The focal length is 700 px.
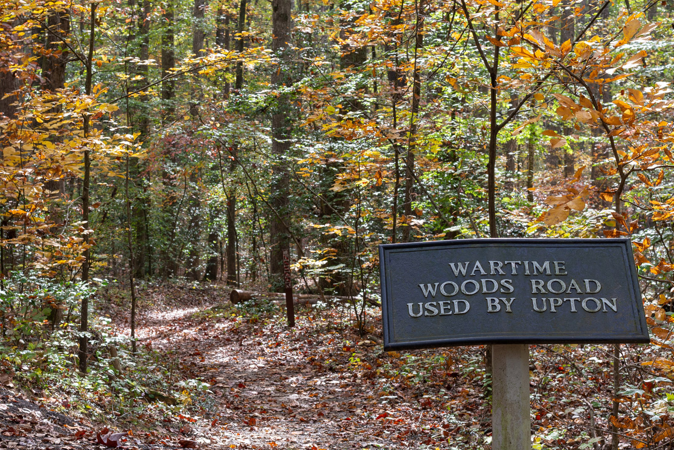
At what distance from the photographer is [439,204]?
11.5 meters

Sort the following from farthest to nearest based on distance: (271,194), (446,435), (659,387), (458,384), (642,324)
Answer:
(271,194), (458,384), (446,435), (659,387), (642,324)

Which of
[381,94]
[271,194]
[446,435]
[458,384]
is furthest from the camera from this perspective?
[271,194]

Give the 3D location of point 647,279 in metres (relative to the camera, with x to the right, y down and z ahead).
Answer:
(2.16, 0.38, 5.15)

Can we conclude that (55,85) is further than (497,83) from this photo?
Yes

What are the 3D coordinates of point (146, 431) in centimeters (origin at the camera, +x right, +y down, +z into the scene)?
(-189, 205, 683)

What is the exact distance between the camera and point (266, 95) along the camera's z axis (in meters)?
13.9

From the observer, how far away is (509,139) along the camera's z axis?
8.55 m

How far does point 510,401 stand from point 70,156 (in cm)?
632

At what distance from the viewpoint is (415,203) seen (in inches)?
443

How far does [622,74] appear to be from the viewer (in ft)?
16.5

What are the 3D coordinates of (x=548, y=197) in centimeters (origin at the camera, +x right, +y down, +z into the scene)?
(137, -18, 474)

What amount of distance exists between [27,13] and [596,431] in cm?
687

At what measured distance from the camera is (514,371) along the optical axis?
3.93 meters

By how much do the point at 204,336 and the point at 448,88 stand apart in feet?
24.3

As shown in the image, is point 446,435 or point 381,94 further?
point 381,94

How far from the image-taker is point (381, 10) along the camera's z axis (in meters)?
9.61

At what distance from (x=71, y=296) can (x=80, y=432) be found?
2549mm

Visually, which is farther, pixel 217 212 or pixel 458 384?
pixel 217 212

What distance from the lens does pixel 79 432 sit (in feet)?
19.5

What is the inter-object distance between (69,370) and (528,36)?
6.07 meters

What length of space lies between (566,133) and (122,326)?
21847 millimetres

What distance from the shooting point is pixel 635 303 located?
3.98m
